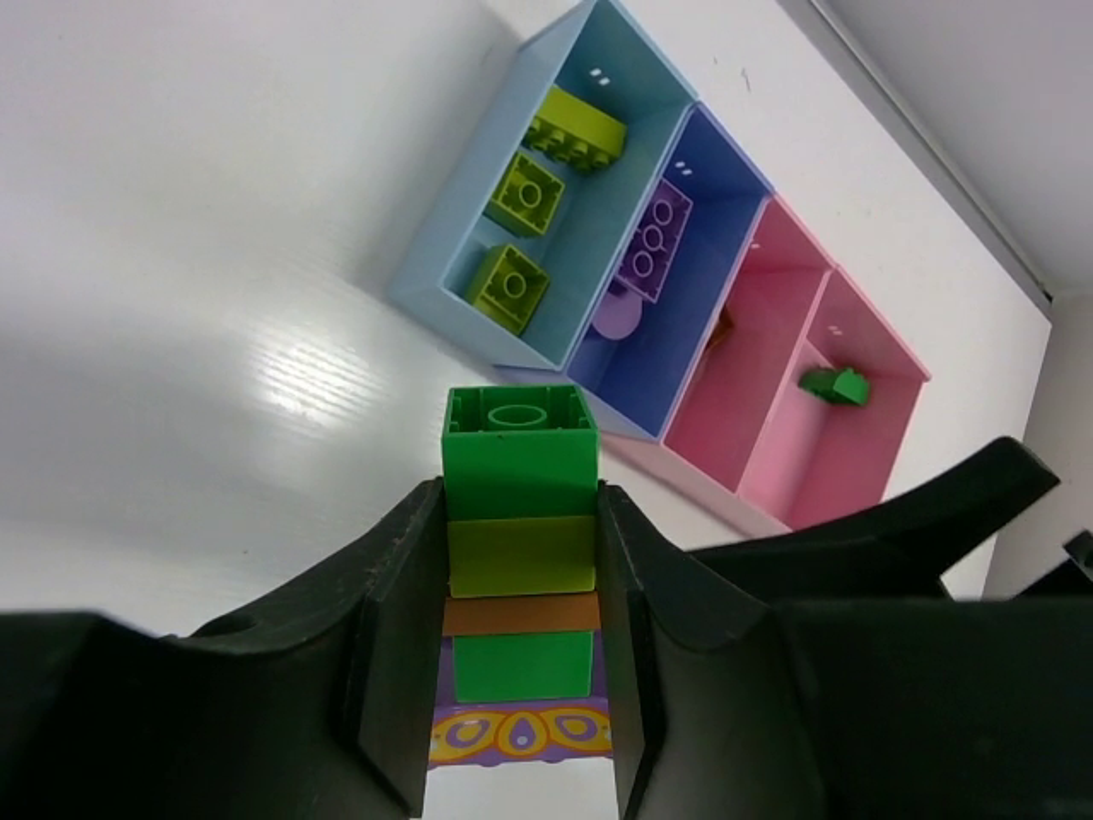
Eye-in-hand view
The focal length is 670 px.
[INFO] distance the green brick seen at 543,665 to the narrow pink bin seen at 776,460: 16.2 inches
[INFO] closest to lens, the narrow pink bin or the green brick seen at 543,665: the green brick
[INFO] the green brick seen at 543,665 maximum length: 1.2 inches
